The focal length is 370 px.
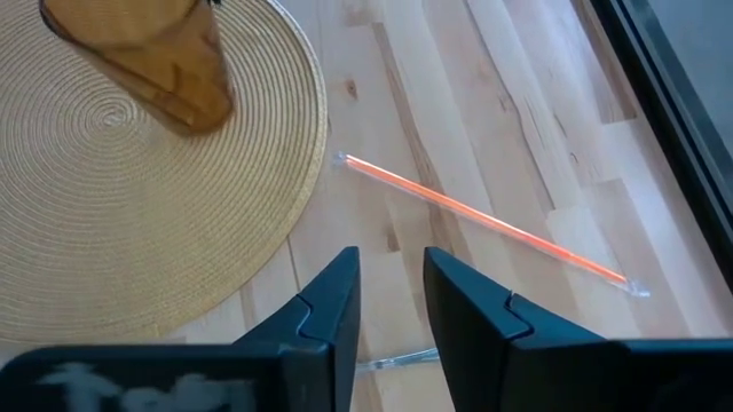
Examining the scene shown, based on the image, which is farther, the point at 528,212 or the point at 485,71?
the point at 485,71

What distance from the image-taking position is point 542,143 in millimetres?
342

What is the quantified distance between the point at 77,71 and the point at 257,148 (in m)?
0.175

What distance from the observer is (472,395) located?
0.257 feet

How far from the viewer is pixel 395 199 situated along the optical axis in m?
0.317

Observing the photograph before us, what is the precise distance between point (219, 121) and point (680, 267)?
41.6 centimetres

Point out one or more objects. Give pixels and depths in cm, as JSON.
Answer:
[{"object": "orange straw", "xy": [481, 218], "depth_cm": 31.7}]

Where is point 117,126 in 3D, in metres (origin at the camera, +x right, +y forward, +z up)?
(-0.209, 0.312, 0.065)

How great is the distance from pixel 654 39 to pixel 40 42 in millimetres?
577

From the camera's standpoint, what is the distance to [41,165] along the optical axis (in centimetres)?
29.9

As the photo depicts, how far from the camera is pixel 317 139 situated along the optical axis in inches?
12.59

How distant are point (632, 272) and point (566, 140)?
129mm

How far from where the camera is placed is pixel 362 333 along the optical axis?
11.24 inches

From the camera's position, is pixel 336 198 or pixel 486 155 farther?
pixel 486 155

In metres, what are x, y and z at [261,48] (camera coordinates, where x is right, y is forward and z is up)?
(-0.095, 0.343, 0.143)

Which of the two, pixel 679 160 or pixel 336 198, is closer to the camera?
pixel 336 198

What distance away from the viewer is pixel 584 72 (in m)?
0.368

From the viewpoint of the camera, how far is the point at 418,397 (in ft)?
0.906
